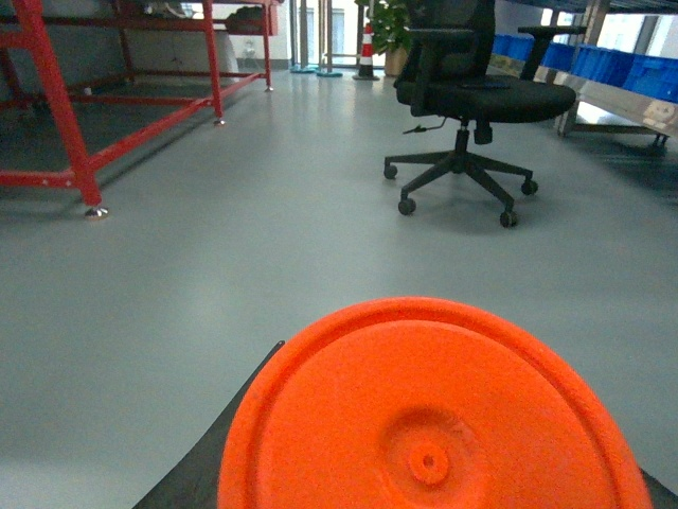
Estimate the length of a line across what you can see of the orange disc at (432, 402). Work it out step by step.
Actual size ≈ 6.3 cm
Edges: (242, 402), (600, 402)
Size in the image = 600 − 242 = 358 px
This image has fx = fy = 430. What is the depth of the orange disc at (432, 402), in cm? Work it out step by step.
Depth = focal length × actual size ÷ size in the image = 430 × 6.3 ÷ 358 = 7.6 cm
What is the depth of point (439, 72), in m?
1.63
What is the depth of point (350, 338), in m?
0.08
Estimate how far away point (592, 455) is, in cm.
7.0
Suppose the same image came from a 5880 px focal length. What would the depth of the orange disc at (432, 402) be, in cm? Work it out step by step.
Depth = focal length × actual size ÷ size in the image = 5880 × 6.3 ÷ 358 = 103.5 cm
